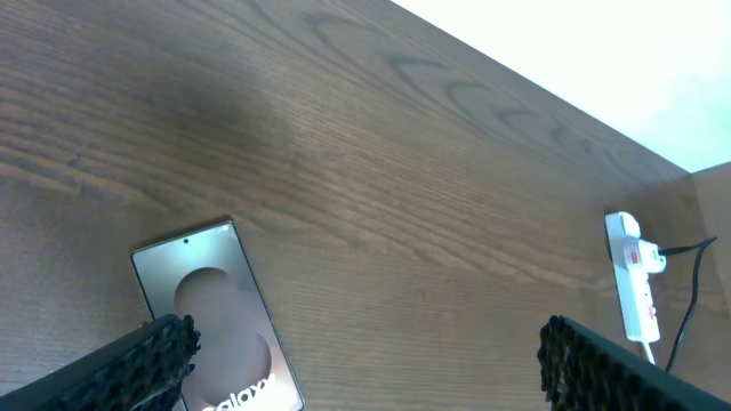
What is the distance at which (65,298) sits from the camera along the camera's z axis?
0.801 ft

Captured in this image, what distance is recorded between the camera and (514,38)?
55.7cm

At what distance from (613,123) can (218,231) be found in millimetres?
787

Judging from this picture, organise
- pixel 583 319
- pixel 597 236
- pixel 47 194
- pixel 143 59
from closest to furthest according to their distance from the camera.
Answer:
pixel 47 194
pixel 143 59
pixel 583 319
pixel 597 236

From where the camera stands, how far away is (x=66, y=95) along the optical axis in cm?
27.7

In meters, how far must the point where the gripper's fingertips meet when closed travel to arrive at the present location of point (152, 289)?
0.231

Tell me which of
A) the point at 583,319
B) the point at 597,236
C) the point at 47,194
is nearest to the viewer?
the point at 47,194

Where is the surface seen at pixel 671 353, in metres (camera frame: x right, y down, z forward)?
(0.522, 0.255, 0.633)

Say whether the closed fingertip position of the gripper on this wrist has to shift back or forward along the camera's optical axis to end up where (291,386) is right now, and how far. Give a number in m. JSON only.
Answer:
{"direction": "forward", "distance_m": 0.198}

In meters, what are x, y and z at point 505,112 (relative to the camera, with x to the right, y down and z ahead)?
(0.212, -0.144, 0.571)

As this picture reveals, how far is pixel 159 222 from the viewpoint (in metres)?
0.286

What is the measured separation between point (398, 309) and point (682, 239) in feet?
2.529

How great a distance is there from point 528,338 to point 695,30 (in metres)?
0.502

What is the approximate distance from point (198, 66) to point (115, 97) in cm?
7.5

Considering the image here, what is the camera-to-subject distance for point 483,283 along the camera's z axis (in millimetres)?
447

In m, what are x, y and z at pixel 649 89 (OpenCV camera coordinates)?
(0.496, -0.205, 0.647)

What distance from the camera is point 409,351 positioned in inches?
14.50

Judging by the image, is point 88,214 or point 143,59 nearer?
point 88,214

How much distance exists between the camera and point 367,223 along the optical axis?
38.4 centimetres

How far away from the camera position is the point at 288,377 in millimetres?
294

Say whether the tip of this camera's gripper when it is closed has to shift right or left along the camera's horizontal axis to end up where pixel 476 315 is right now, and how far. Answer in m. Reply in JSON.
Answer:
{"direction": "right", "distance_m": 0.126}

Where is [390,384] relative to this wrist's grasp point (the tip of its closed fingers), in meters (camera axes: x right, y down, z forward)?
(0.021, 0.134, 0.252)

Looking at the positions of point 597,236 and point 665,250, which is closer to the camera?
point 597,236

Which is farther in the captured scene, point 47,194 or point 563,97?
point 563,97

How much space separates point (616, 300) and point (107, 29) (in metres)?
0.740

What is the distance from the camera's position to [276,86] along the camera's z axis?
374 mm

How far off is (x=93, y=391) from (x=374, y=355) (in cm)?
30.7
